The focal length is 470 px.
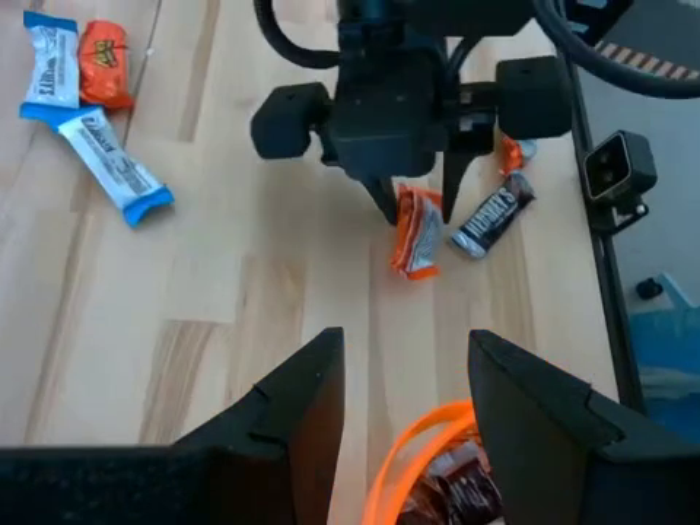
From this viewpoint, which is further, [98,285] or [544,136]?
[98,285]

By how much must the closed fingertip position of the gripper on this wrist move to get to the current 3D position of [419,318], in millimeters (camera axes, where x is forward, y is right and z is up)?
(215, 34, -19)

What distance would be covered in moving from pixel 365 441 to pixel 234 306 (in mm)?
117

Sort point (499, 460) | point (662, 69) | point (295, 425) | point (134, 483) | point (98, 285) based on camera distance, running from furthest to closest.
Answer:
point (662, 69)
point (98, 285)
point (499, 460)
point (295, 425)
point (134, 483)

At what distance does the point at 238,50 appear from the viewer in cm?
37.9

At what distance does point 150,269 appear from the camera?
29.9cm

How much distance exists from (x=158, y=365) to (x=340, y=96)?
18.4 cm

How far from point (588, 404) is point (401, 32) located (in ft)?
0.71

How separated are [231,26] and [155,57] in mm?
67

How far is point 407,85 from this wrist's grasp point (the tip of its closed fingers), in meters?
0.16

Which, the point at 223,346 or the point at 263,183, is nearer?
the point at 223,346

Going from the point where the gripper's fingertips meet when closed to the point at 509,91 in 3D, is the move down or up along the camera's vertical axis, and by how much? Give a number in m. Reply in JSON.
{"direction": "up", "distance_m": 0.111}

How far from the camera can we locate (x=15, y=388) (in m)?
0.26

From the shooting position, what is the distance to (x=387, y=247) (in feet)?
1.11

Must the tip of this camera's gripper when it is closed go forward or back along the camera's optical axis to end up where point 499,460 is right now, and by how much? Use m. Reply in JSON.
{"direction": "back", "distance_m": 0.023}

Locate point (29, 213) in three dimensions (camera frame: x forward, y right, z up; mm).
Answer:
(297, -198, 30)

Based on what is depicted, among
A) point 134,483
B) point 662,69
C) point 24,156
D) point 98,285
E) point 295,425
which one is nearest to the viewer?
point 134,483

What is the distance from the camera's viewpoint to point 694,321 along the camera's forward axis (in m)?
0.80

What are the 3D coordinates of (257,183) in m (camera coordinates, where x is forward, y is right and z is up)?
(0.338, -0.065, 0.056)

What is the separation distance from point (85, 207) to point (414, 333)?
0.23 metres

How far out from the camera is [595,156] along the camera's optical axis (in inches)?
15.11

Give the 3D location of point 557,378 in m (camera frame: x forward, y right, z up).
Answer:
(0.078, 0.035, -0.019)

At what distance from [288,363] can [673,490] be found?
0.194 ft

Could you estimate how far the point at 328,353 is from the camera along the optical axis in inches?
3.52

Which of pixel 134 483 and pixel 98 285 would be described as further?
pixel 98 285

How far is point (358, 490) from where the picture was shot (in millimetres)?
275

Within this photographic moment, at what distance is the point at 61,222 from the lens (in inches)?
11.78
